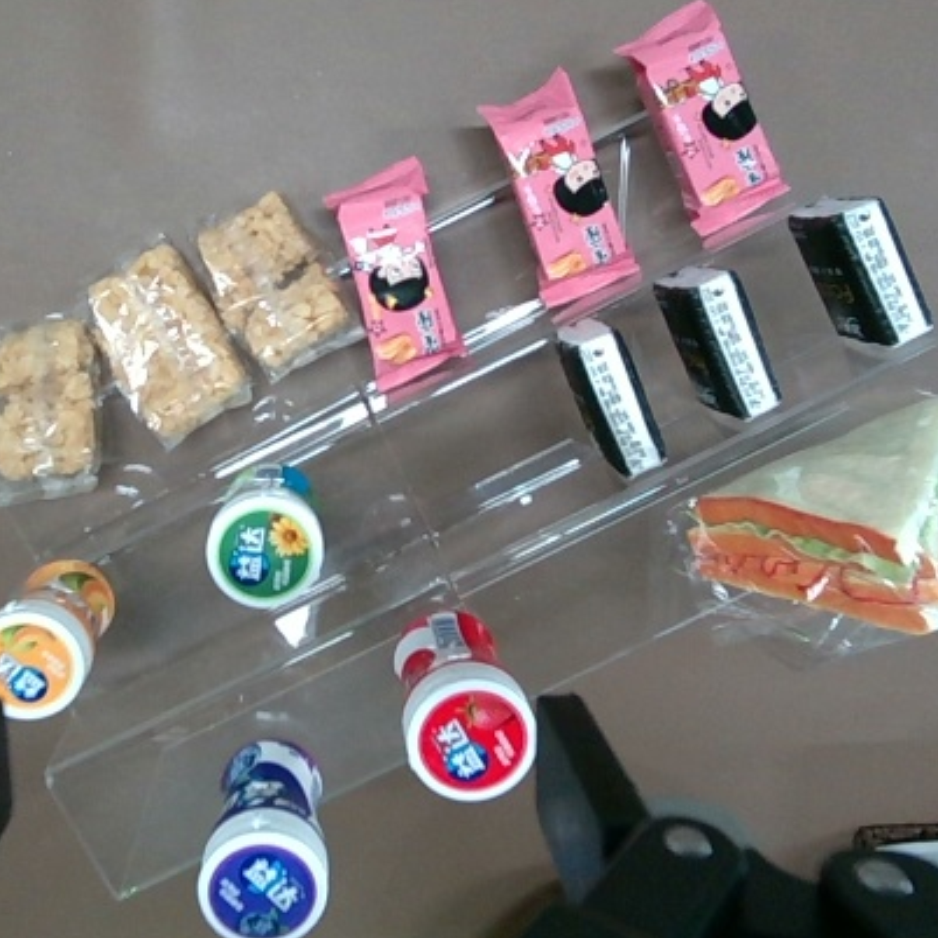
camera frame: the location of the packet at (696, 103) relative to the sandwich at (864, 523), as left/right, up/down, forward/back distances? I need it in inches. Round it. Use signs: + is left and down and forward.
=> 0, -8, 6
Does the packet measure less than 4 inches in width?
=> Yes
